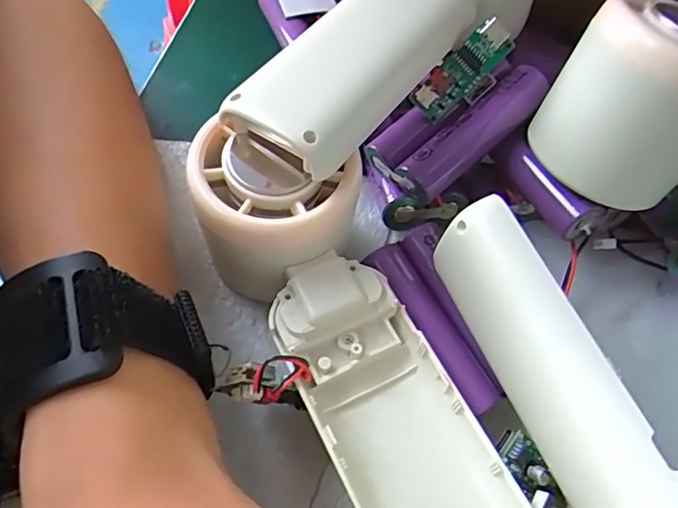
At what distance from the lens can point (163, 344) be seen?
0.144m

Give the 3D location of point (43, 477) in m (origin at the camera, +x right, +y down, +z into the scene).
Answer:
(-0.061, 0.046, 0.116)

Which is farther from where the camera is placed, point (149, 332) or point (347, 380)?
point (347, 380)

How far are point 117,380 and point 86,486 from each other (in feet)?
0.076

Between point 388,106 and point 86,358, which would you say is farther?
point 388,106

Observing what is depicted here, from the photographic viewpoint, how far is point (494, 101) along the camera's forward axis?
0.210 metres

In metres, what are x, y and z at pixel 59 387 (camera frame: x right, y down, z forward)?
(-0.063, 0.030, 0.125)

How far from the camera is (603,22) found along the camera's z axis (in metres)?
0.181

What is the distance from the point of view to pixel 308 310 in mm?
175

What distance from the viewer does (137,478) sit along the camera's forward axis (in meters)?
0.119

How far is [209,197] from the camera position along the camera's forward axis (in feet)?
0.556

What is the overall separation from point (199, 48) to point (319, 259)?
0.594 feet

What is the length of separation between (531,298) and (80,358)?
0.383ft

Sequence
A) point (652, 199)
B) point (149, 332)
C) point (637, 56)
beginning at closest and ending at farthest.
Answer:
1. point (149, 332)
2. point (637, 56)
3. point (652, 199)

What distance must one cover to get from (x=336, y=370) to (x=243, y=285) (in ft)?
0.169

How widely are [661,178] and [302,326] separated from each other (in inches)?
5.17

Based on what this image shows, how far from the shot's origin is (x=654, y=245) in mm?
229

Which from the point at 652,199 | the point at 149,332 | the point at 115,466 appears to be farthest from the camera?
the point at 652,199

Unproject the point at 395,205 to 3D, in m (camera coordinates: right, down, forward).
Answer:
(0.023, -0.019, 0.221)

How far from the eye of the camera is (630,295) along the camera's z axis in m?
0.223

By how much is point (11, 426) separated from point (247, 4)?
0.274 metres

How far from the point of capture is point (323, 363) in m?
0.175

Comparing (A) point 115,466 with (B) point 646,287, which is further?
(B) point 646,287
